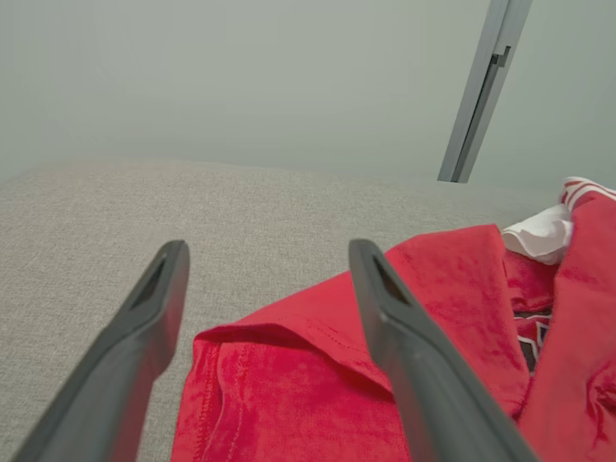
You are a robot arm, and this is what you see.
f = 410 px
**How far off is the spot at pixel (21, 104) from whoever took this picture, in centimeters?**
56.5

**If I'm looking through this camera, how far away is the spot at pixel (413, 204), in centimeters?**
39.3

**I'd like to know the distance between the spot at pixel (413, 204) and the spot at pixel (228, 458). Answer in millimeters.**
281

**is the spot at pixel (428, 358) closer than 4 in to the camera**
yes

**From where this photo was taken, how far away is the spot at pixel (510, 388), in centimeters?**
21.4

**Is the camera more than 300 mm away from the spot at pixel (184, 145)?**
yes

